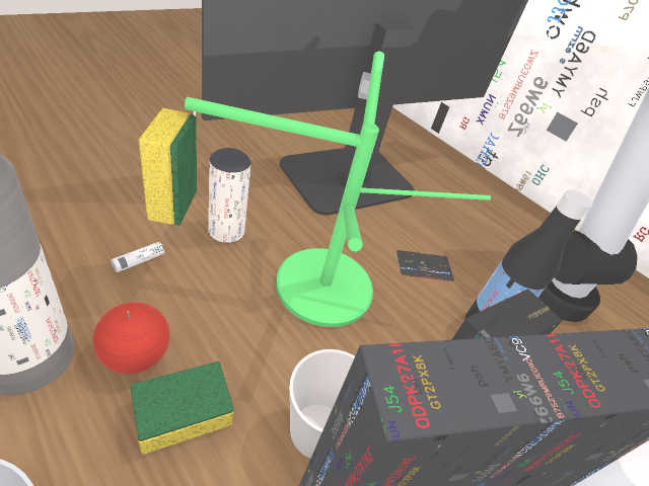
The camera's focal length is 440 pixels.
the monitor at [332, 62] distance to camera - 25.0 inches
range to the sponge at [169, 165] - 16.9 inches
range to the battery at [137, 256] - 22.8 inches
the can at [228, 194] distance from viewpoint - 23.0 inches
